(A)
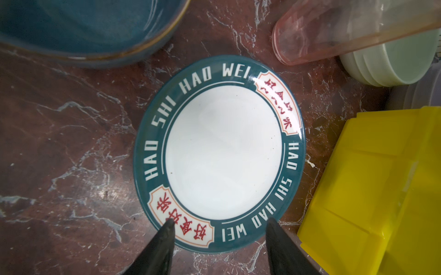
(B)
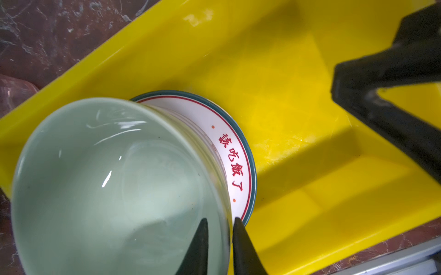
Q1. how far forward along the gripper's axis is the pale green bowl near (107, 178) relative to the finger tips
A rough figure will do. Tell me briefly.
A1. 4 centimetres forward.

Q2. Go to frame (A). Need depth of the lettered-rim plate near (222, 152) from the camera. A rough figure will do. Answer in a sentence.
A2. That's 18 centimetres.

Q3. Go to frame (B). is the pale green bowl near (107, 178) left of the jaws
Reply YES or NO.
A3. YES.

